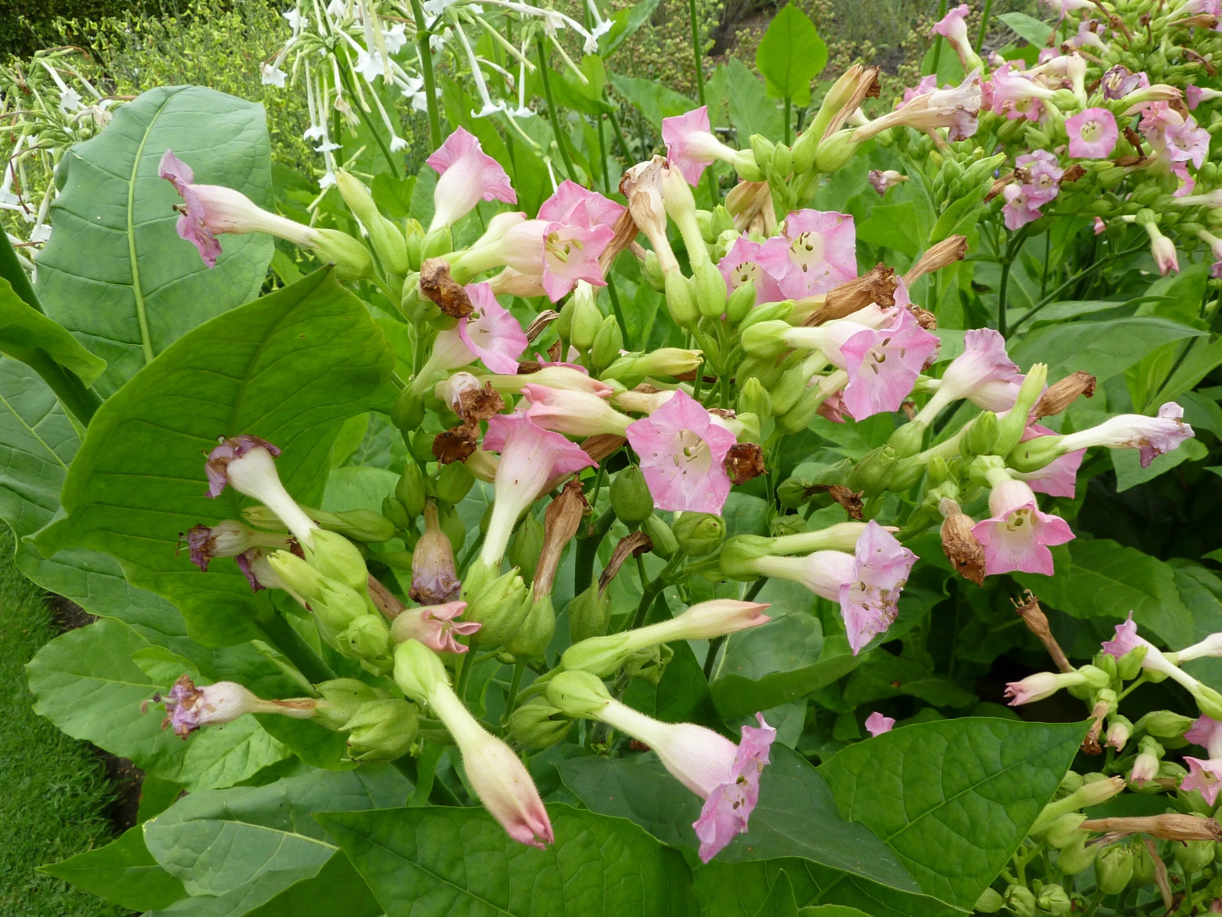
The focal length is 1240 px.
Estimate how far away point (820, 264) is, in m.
0.399
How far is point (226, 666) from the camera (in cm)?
39.8
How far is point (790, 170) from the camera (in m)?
0.425
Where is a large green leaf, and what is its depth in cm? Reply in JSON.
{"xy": [201, 405], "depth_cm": 30.4}
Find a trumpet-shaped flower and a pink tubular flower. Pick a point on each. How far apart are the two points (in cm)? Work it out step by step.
Trumpet-shaped flower: at (683, 455), depth ~ 33.1 cm
Pink tubular flower: at (853, 580), depth ~ 33.9 cm
Offset across the image ~ 5.8 cm
Depth offset = 33.9 - 33.1 = 0.8 cm
Straight-line distance = sqrt(offset across the image**2 + depth offset**2) = sqrt(5.8**2 + 0.8**2) = 5.9 cm
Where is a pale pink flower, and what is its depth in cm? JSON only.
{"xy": [223, 213], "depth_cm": 34.6}
